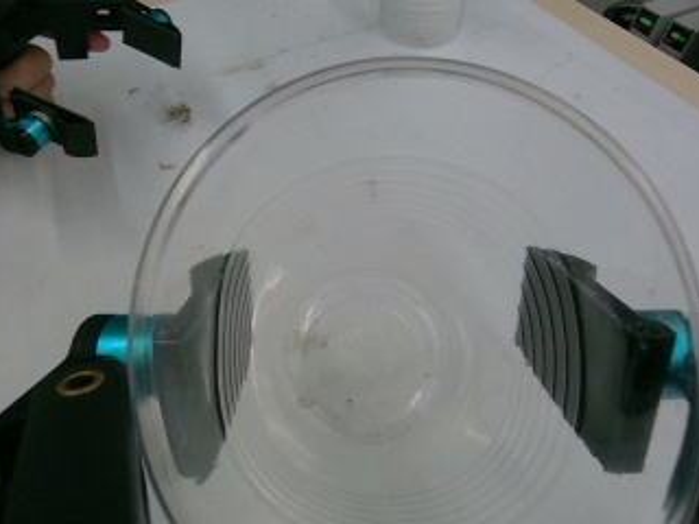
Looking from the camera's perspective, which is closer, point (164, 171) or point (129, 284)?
point (129, 284)

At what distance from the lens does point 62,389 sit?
0.213 ft

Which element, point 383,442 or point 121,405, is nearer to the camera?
point 121,405

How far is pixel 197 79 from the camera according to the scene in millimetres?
371

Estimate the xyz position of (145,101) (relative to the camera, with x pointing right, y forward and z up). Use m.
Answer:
(-0.155, 0.355, 0.122)

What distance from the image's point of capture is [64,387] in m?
0.066

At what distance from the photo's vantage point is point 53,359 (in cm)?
23.2

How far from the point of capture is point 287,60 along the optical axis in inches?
15.20

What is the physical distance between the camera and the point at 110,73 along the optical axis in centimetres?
37.7

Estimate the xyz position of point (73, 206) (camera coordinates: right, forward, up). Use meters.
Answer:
(-0.174, 0.293, 0.035)

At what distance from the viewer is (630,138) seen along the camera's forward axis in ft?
1.071

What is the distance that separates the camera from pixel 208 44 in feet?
1.313

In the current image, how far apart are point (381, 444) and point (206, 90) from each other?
32.7cm

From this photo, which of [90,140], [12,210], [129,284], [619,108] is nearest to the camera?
[90,140]

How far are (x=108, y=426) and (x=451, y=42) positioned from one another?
1.361ft

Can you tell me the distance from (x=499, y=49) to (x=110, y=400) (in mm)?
414

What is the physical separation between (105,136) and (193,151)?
69mm

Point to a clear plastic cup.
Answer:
(398, 328)
